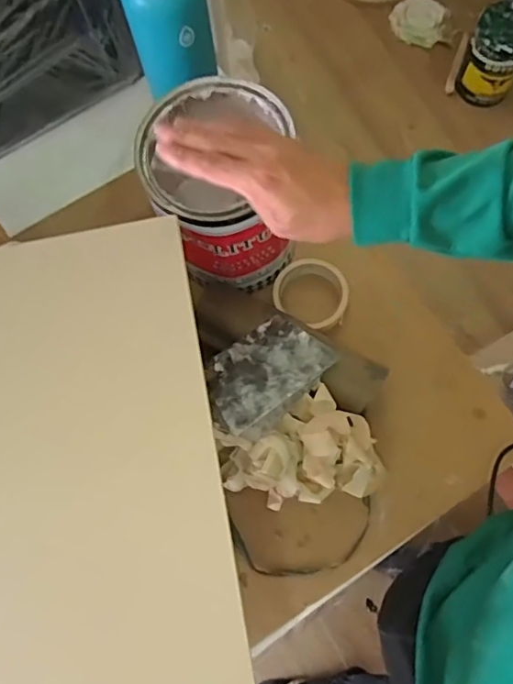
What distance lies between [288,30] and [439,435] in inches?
60.03

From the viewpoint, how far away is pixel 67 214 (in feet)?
2.550

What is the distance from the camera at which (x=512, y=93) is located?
5.497ft

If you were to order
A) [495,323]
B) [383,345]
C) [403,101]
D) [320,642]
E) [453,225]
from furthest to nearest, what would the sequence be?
1. [403,101]
2. [495,323]
3. [320,642]
4. [383,345]
5. [453,225]

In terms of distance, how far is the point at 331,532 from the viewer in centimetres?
64.7

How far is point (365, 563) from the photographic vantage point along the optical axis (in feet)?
2.079

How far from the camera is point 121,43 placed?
0.766 meters

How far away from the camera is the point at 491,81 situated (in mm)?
1611

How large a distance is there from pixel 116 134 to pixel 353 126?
3.201 feet

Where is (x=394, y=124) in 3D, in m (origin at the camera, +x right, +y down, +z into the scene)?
(0.413, -0.644, 1.640)

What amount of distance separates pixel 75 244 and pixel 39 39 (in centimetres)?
33.6

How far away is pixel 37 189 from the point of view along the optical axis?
852mm

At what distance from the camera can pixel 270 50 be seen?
1.696 metres

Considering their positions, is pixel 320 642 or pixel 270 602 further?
pixel 320 642

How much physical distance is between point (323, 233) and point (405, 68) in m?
1.543

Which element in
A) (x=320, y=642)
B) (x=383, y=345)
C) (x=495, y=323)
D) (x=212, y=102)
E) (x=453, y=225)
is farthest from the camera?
(x=495, y=323)

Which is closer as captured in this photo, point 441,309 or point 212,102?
point 212,102

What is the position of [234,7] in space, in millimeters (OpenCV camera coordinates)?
(-61, -1010, 1728)

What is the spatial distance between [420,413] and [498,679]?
0.325m

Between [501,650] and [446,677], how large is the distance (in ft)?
0.380

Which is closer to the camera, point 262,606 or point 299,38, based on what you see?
point 262,606

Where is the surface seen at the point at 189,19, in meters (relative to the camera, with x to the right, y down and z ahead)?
(-0.070, -0.345, 0.614)

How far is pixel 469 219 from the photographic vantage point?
429mm
